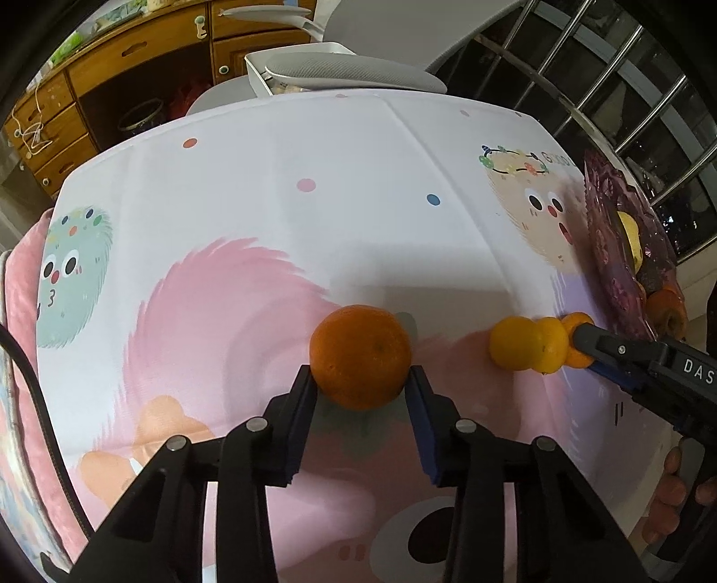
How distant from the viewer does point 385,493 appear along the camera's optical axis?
0.117 meters

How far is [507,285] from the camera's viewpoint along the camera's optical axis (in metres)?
0.173

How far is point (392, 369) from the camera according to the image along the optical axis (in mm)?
105

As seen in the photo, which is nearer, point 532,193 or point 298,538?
point 298,538

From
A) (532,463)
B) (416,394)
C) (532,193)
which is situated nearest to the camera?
(532,463)

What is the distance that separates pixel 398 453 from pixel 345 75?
31.9 centimetres

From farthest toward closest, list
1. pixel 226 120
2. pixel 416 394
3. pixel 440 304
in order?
pixel 226 120 > pixel 440 304 > pixel 416 394

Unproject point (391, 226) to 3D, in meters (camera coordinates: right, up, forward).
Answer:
(0.022, 0.049, 0.169)

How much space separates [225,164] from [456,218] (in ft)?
0.562

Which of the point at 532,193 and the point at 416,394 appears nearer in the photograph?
the point at 416,394

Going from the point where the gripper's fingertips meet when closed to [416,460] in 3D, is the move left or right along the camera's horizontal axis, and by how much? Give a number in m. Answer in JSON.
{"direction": "right", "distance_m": 0.032}

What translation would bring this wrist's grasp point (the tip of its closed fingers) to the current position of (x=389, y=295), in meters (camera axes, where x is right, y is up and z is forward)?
(0.019, 0.040, 0.022)

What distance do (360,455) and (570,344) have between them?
14.8 centimetres

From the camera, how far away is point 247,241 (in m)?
0.147

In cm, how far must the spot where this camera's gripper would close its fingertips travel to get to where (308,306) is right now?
4.3

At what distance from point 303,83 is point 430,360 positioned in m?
0.266

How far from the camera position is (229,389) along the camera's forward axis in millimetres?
120

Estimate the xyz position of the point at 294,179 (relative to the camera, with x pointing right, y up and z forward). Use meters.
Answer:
(-0.042, 0.083, 0.167)

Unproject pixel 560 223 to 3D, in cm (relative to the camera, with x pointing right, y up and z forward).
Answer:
(21.1, 8.4, 21.9)

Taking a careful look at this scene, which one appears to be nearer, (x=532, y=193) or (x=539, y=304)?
(x=539, y=304)

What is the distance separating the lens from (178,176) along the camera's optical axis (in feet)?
0.500

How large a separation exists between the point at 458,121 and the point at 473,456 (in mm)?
309

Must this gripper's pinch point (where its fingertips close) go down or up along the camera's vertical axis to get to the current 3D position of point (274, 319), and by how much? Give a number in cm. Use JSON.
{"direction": "up", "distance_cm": 2.7}

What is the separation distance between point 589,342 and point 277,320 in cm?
18.5

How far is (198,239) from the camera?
141 mm

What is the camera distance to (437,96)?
0.252m

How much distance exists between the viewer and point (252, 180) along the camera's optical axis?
6.35 inches
